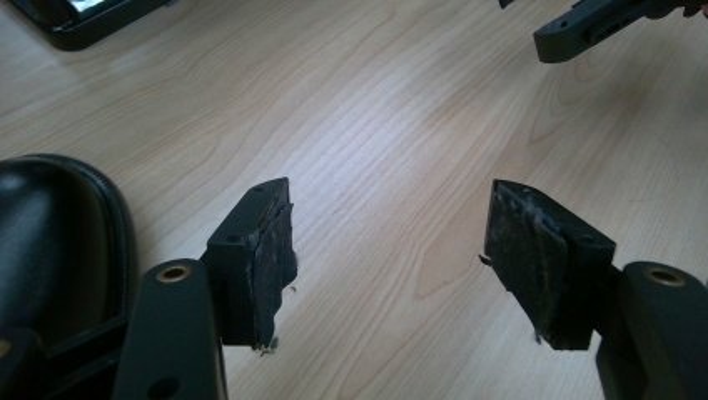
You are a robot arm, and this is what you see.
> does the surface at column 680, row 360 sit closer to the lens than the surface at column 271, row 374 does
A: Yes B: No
A
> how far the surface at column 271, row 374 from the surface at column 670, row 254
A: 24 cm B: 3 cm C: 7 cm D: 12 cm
A
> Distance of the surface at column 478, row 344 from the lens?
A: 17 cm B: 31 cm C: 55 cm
A
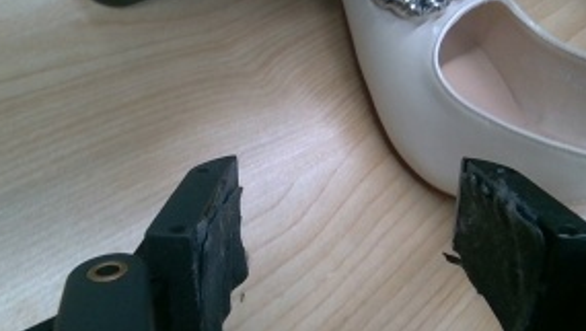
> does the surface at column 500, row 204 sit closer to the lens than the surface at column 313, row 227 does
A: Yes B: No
A
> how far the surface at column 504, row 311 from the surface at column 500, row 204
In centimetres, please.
2 cm
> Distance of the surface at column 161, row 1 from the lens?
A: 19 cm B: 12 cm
A
